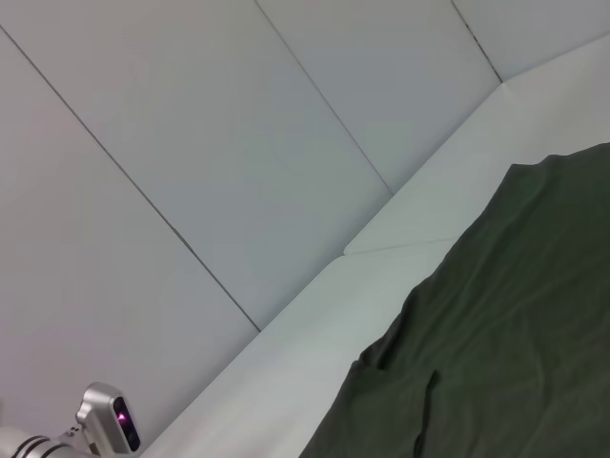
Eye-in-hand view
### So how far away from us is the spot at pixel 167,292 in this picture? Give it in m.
0.921 m, roughly.

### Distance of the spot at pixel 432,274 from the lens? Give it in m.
I'd estimate 0.702 m.

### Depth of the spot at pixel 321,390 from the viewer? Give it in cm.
It's roughly 66.2 cm from the lens.

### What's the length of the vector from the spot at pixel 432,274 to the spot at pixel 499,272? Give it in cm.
roughly 10.5 cm

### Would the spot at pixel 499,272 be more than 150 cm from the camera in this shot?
No.

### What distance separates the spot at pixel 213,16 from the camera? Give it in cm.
Depth: 99.2 cm.

